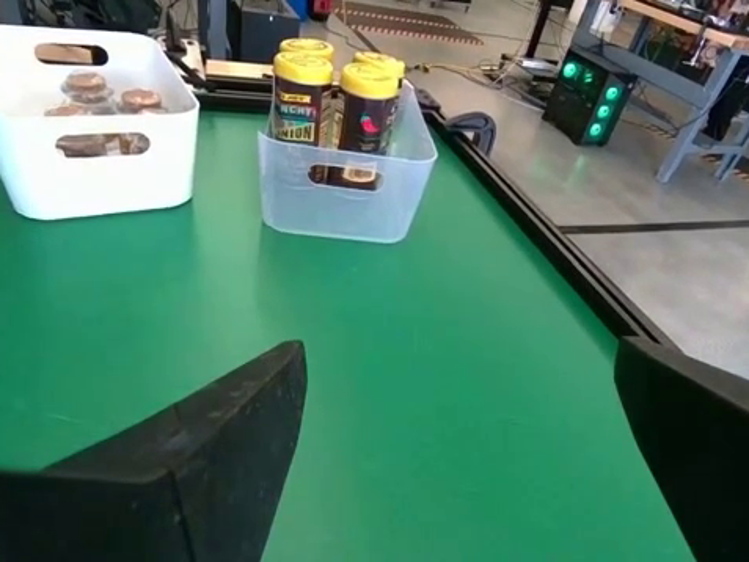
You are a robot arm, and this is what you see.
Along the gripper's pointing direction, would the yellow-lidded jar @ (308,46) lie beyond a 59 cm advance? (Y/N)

N

